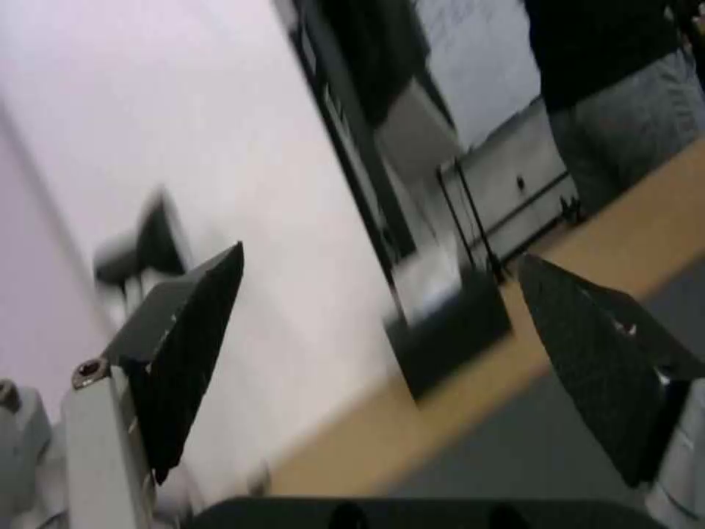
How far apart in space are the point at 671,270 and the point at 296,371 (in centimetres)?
65.6

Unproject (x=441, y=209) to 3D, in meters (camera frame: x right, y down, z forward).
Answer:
(0.707, -0.350, 2.809)

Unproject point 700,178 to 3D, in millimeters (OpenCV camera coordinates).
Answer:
(664, -128, 670)

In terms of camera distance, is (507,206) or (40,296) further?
(507,206)

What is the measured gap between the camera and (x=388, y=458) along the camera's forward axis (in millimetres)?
549

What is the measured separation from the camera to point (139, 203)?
2.316 feet

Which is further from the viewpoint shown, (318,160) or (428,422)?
(318,160)

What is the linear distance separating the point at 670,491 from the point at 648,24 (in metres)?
1.195

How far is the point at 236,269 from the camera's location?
0.423ft

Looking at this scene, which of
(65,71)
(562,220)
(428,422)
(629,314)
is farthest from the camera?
(562,220)

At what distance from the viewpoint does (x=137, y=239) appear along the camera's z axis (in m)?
0.551

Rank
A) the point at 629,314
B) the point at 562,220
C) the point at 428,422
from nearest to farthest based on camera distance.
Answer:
the point at 629,314
the point at 428,422
the point at 562,220

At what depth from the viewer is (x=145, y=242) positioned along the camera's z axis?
53.9cm

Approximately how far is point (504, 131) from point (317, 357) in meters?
2.655

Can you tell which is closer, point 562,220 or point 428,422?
point 428,422

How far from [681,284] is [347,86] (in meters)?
0.683

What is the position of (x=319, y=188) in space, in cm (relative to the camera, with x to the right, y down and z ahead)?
(-6.5, -12.2, 72.5)

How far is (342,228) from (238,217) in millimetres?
212

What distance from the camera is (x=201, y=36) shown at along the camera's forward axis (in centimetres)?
68.2

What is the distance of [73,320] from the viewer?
0.719 m

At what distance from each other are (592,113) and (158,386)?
4.131 feet

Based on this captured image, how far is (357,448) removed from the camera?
614mm

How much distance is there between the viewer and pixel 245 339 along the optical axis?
0.740 m
